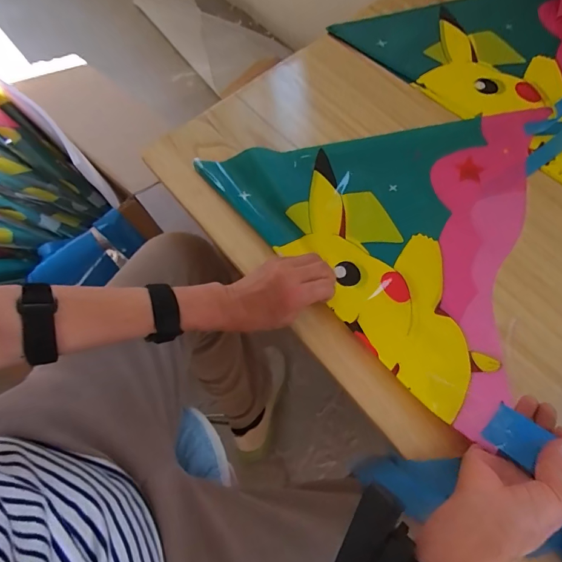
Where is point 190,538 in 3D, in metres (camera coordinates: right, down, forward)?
(-0.087, 0.252, 0.383)

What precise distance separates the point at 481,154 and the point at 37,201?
0.880 m

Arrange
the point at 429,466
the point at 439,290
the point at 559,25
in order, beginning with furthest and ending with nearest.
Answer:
the point at 559,25
the point at 439,290
the point at 429,466

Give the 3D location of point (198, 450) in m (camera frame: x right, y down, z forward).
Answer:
(-0.102, 0.215, 0.492)

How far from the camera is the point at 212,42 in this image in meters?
1.441

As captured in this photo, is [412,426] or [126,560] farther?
[412,426]

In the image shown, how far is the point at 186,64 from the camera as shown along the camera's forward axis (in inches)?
54.33

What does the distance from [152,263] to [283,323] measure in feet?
0.930

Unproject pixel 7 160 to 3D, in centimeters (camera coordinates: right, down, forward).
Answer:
(-59.7, -26.5, 88.4)

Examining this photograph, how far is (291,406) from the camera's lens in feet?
3.013

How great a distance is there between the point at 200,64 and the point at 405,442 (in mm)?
1516

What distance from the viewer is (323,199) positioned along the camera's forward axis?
0.523 meters

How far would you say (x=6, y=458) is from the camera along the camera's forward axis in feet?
1.118

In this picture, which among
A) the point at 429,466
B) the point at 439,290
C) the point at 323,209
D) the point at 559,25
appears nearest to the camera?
the point at 429,466

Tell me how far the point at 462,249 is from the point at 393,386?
205 millimetres

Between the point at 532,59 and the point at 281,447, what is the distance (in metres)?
0.900

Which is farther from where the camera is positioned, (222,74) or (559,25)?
(222,74)

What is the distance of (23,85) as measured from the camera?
3.102ft

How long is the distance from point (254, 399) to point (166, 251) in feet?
1.175

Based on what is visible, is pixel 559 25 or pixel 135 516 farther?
pixel 559 25

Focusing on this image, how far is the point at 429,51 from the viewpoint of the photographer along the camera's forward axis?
61.7 cm

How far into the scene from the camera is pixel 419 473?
1.290 ft

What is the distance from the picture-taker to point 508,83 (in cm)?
57.2
